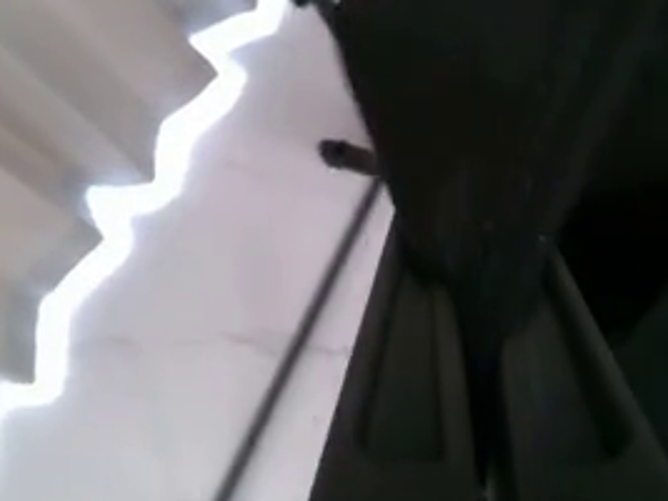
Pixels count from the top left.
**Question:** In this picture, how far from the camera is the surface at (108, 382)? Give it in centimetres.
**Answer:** Roughly 135 centimetres from the viewpoint.

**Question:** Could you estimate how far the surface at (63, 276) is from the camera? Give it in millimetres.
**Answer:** Roughly 1433 millimetres from the viewpoint.

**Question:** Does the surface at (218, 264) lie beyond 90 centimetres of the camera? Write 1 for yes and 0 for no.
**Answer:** 1

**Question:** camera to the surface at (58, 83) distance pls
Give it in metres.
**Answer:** I'd say 1.24 metres.

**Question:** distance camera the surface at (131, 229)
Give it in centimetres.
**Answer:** Around 146 centimetres.

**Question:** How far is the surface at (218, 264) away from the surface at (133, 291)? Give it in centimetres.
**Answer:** roughly 16 centimetres

